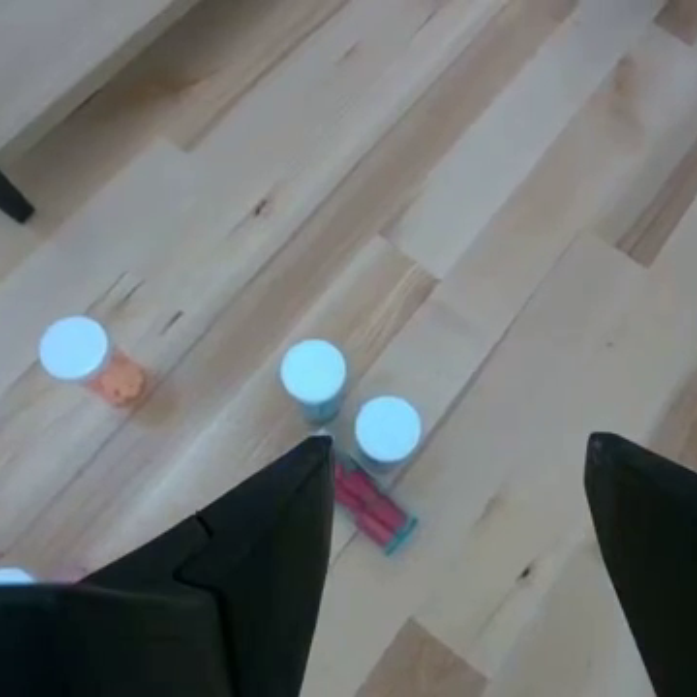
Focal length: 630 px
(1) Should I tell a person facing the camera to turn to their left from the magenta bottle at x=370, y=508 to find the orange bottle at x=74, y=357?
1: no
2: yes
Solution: 1
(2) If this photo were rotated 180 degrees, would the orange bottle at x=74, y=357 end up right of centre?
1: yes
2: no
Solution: 1
